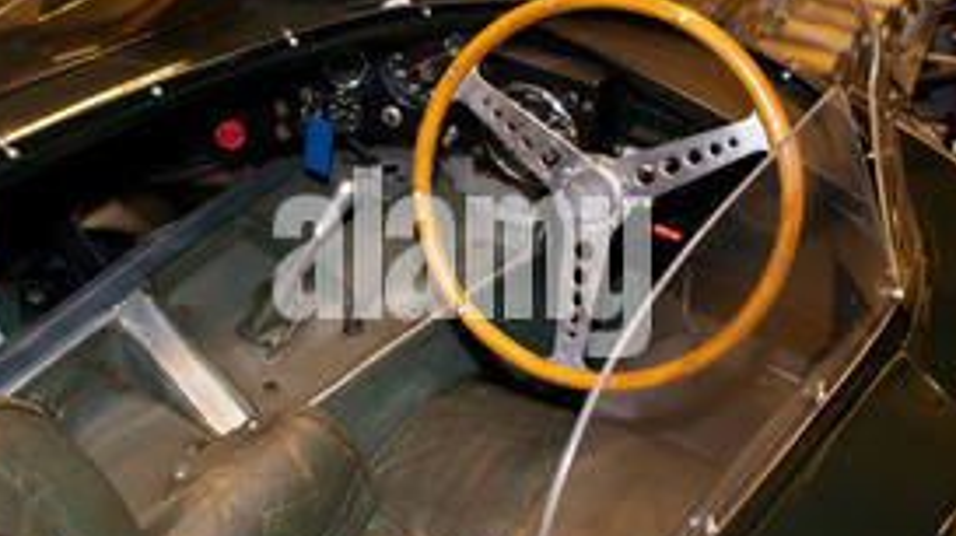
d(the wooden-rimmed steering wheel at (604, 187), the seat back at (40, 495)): 59 centimetres
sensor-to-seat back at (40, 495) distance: 88 centimetres
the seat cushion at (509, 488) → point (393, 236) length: 43 centimetres
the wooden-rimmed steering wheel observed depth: 114 centimetres
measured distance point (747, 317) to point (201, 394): 67 centimetres
